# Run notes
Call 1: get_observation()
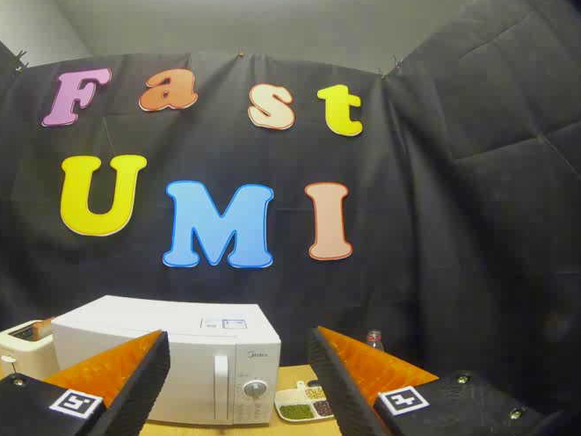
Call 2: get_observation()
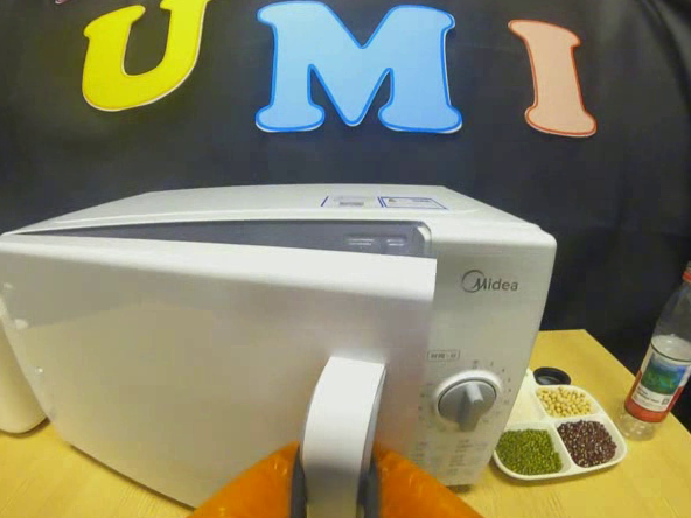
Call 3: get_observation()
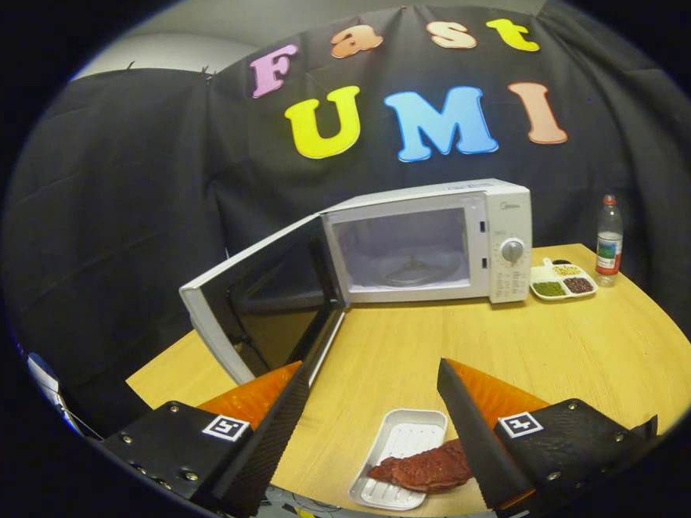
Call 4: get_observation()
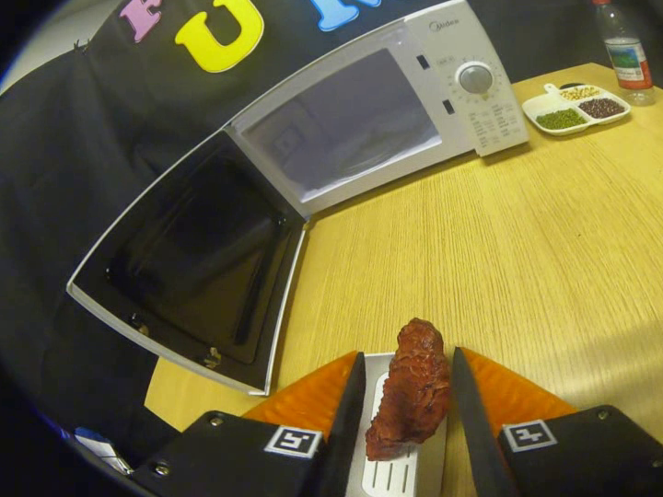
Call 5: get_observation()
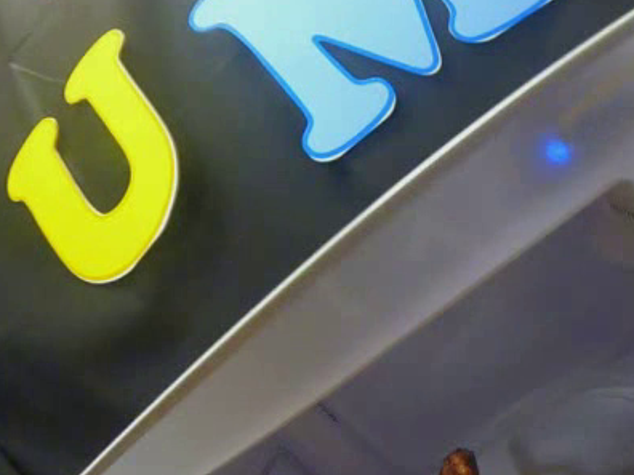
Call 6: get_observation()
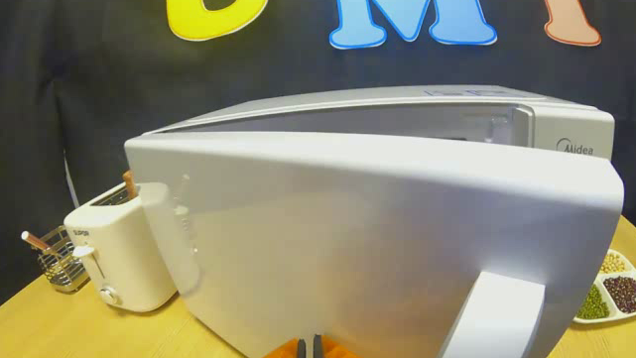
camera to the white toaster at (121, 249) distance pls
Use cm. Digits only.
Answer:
32.0
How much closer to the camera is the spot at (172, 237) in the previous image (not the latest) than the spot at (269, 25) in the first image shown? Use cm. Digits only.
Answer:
99.5
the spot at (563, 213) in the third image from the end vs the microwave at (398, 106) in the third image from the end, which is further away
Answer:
microwave at (398, 106) in the third image from the end
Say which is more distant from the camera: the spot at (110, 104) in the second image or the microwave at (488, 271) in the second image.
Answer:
spot at (110, 104) in the second image
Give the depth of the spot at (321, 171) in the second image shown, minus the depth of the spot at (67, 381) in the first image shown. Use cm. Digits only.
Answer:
55.8
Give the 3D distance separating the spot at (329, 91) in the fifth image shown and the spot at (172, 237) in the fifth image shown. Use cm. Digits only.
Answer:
26.5
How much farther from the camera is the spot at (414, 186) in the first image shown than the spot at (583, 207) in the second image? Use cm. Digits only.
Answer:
35.8
